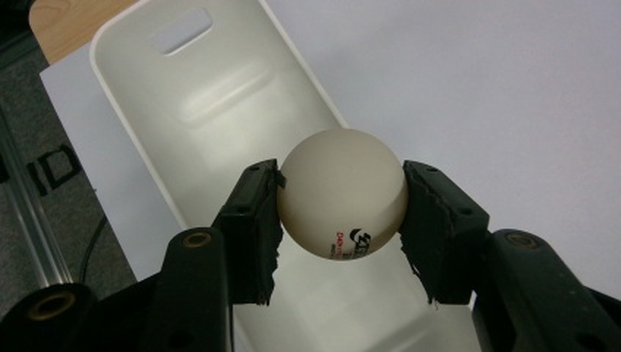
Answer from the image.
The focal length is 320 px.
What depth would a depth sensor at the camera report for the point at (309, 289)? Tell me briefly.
The point at (309, 289) is at a depth of 233 mm.

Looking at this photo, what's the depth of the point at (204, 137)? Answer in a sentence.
The distance from the camera to the point at (204, 137) is 256 mm.

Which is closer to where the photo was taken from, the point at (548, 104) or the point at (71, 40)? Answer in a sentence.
Measured from the camera, the closer of the point at (548, 104) and the point at (71, 40) is the point at (548, 104).

